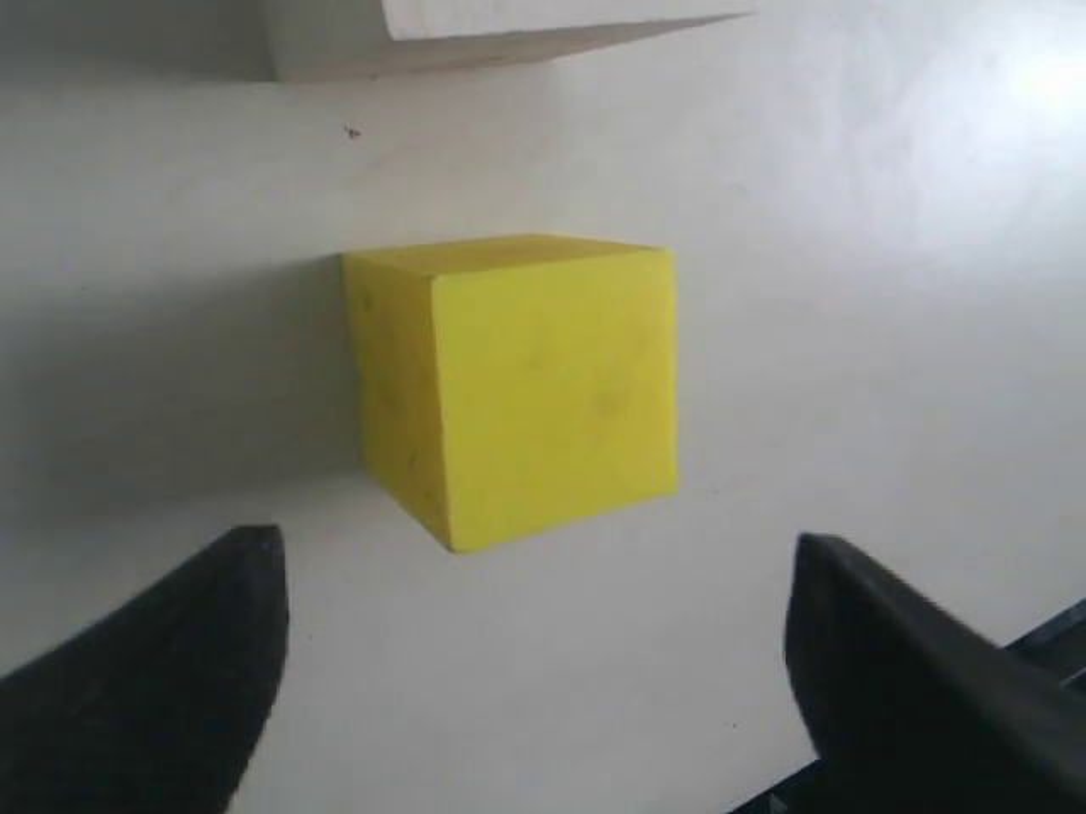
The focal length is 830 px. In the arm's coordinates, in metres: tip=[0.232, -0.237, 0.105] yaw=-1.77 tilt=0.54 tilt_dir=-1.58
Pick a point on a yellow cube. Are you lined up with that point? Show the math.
Yellow cube: at (515, 355)
Going straight down, the gripper lands at: (314, 389)
Offset right in the picture ≈ 0.026 m
Offset up in the picture ≈ 0.019 m
Picture right, in the arm's axes = (cos(yaw), sin(yaw)) = (cos(-1.77), sin(-1.77)) = (-0.198, -0.980)
Picture up, in the arm's axes = (-sin(yaw), cos(yaw)) = (0.980, -0.198)
Move = offset right × picture right + offset up × picture up = 0.026 × (-0.198, -0.980) + 0.019 × (0.980, -0.198) = (0.013, -0.029) m
Target = tip + move = (0.232, -0.237) + (0.013, -0.029) = (0.245, -0.266) m
Distance to move = √(0.013² + (-0.029)²) = 0.032 m
Lined up (within 0.02 m)? 0.032 ≥ 0.02, so no
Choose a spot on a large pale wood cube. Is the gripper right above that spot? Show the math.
Large pale wood cube: at (323, 38)
Going straight down, the gripper lands at: (314, 389)
Offset right in the picture ≈ -0.004 m
Offset up in the picture ≈ 0.081 m
Picture right, in the arm's axes = (cos(yaw), sin(yaw)) = (cos(-1.77), sin(-1.77)) = (-0.198, -0.980)
Picture up, in the arm's axes = (-sin(yaw), cos(yaw)) = (0.980, -0.198)
Move = offset right × picture right + offset up × picture up = -0.004 × (-0.198, -0.980) + 0.081 × (0.980, -0.198) = (0.080, -0.012) m
Target = tip + move = (0.232, -0.237) + (0.080, -0.012) = (0.312, -0.249) m
Distance to move = √(0.080² + (-0.012)²) = 0.081 m
Lined up (within 0.02 m)? 0.081 ≥ 0.02, so no
